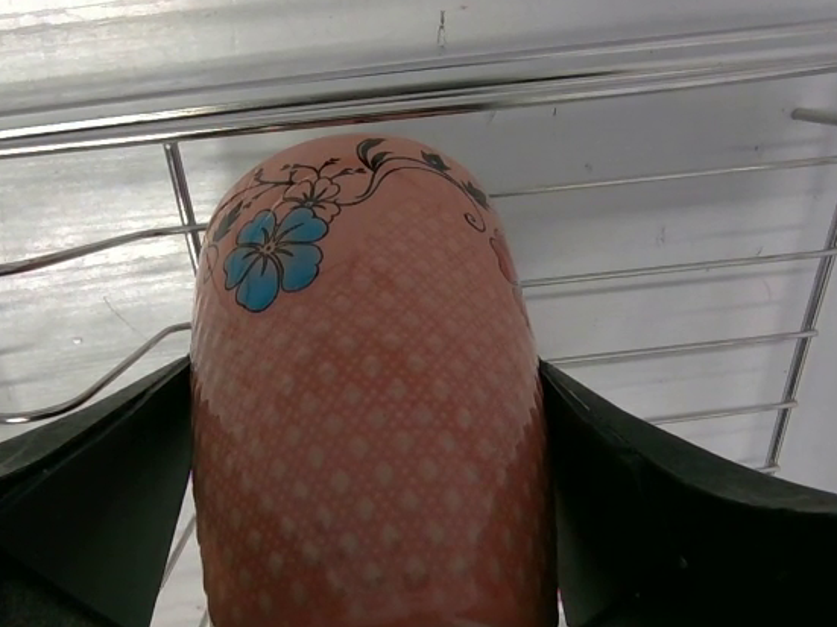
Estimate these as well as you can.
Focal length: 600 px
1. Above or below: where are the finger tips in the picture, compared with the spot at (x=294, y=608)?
The finger tips appear above the spot at (x=294, y=608) in the picture.
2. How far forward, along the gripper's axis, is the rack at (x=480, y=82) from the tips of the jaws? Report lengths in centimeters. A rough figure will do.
8 centimeters along the approach axis.
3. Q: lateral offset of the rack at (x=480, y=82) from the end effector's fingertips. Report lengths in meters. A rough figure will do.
0.03 meters to the right or so.
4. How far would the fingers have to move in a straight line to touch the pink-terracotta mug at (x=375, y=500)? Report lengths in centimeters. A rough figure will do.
7 centimeters away.
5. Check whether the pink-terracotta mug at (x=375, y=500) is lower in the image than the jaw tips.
Yes.
